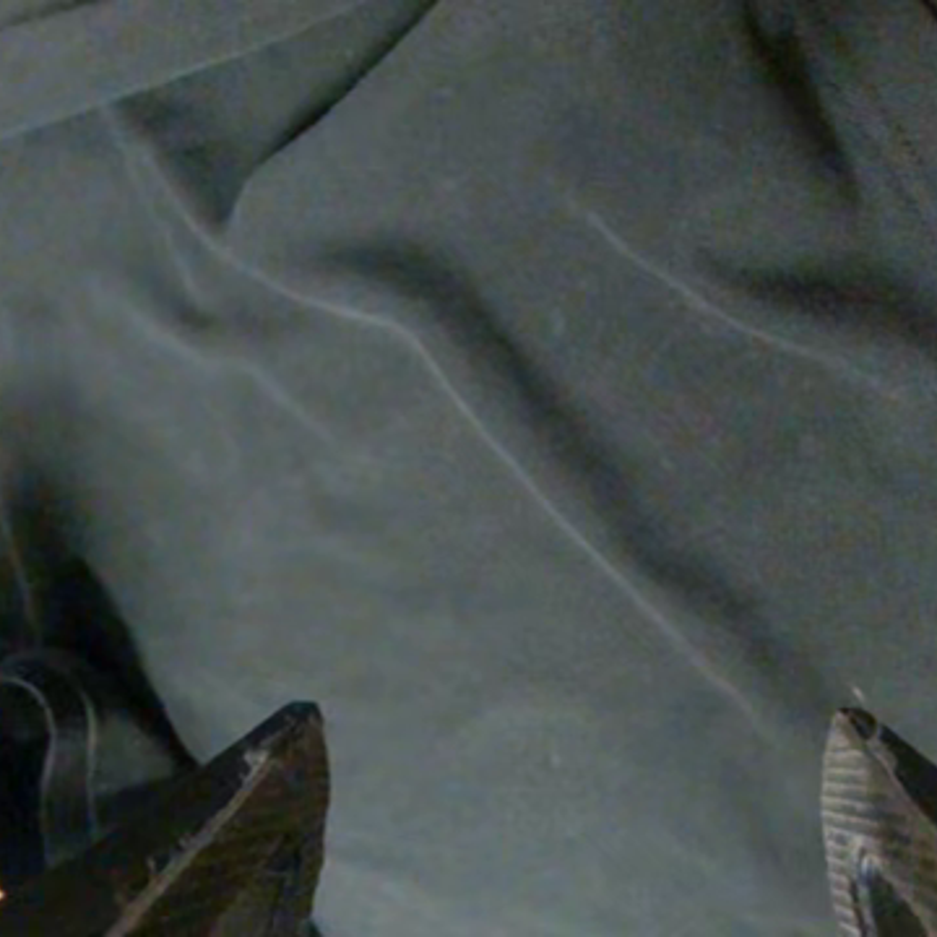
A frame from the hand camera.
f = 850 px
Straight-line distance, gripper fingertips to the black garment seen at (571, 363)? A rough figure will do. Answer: Roughly 12 cm
